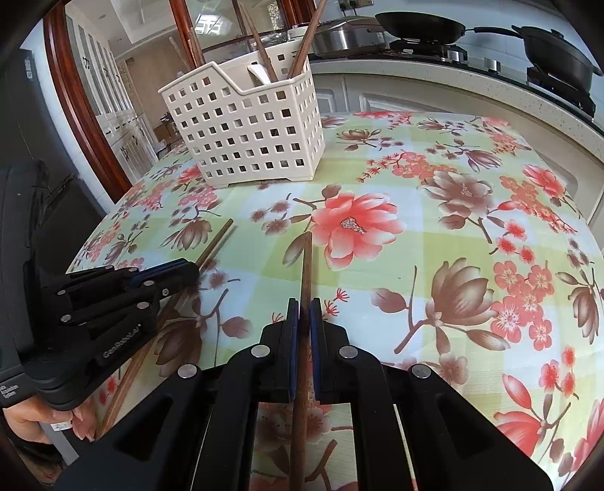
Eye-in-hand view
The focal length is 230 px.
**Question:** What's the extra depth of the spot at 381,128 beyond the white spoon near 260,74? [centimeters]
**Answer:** 10.8

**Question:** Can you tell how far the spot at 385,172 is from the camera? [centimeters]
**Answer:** 22.3

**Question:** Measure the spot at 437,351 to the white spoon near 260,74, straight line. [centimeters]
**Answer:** 29.0

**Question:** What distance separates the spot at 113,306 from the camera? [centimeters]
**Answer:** 9.3

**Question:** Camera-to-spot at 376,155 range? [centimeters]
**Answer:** 25.0

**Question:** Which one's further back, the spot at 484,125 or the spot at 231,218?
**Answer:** spot at 484,125

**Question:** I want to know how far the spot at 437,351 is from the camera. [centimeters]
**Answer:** 10.5

